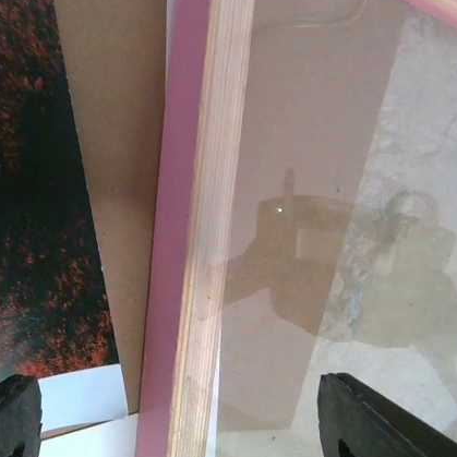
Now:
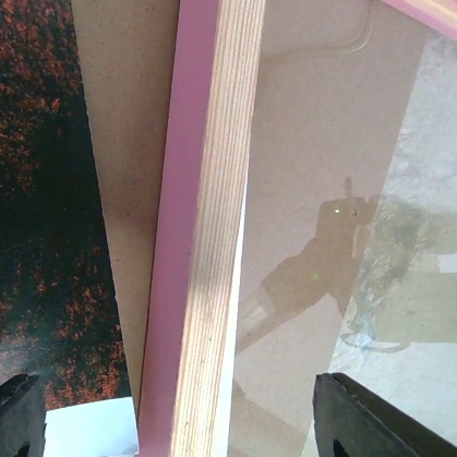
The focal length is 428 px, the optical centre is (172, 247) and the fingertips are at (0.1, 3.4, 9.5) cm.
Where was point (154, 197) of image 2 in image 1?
[137, 171]
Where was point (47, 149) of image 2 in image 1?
[32, 127]
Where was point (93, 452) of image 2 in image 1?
[85, 418]
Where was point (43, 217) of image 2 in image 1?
[29, 192]
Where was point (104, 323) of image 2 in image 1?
[91, 293]
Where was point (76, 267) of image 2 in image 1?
[63, 240]
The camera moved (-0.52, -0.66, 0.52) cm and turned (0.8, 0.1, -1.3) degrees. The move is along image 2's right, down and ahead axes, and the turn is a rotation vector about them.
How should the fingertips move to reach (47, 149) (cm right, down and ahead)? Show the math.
In image 1: (32, 127)
Lens distortion: small
Without the rotation = (32, 127) rotated by (-0.8, -0.1, 1.3) degrees = (34, 130)
Shift in y = 130 - 149 = -19 px
Pixels from centre = 130 - 247 = -117 px
Depth = (focal length * move down - pixels from centre * move ahead) / shift = (428 * (-0.66) - (-117) * 0.52) / (-19) = (-282.48 - (-60.84)) / (-19) = -221.64 / (-19) = 11.7 cm
Right of the camera = (x - centre x) * depth / focal length = (47 - 172) * 11.7 / 428 = -3.4 cm
Down from the camera = (y - centre y) * depth / focal length = (149 - 247) * 11.7 / 428 = -2.7 cm
Offset = (right, down, depth) - fingertips = (-3.4, -2.7, 11.7) - (0.1, 3.4, 9.5) = (-3.5, -6.1, 2.2) cm
Is that point where the fingertips would close? no
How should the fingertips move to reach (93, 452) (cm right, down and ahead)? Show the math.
In image 1: (85, 418)
Lens distortion: small
Without the rotation = (85, 418) rotated by (-0.8, -0.1, 1.3) degrees = (80, 423)
Shift in y = 423 - 452 = -29 px
Pixels from centre = 423 - 247 = 176 px
Depth = (focal length * move down - pixels from centre * move ahead) / shift = (428 * (-0.66) - 176 * 0.52) / (-29) = (-282.48 - 91.52) / (-29) = -374 / (-29) = 12.9 cm
Right of the camera = (x - centre x) * depth / focal length = (93 - 172) * 12.9 / 428 = -2.4 cm
Down from the camera = (y - centre y) * depth / focal length = (452 - 247) * 12.9 / 428 = 6.2 cm
Offset = (right, down, depth) - fingertips = (-2.4, 6.2, 12.9) - (0.1, 3.4, 9.5) = (-2.5, 2.8, 3.4) cm
Is that point where the fingertips would close? no
